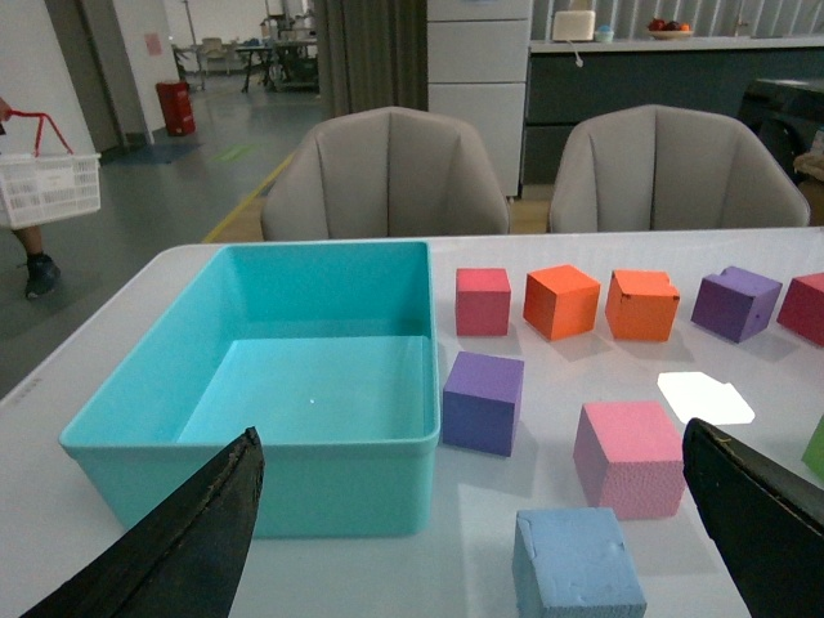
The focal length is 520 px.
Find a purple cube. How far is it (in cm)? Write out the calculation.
Location: (484, 385)
Edge pixels: (474, 448), (488, 355)
Size in the image = √((488 − 474)² + (448 − 355)²) = 94 px
Real size ≈ 7.9 cm
Depth = focal length × real size ÷ size in the image = 520 × 7.9 ÷ 94 = 43.7 cm
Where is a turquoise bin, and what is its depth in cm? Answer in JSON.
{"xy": [304, 341], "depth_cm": 59.6}
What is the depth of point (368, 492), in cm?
33.2
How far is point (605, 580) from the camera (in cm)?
26.8
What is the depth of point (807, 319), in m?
0.564
